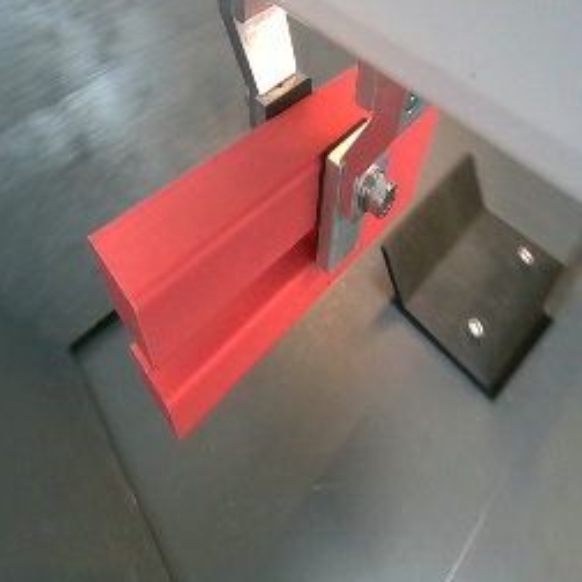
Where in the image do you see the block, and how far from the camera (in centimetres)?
(215,262), 10 cm
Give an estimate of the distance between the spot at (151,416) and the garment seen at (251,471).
garment not found
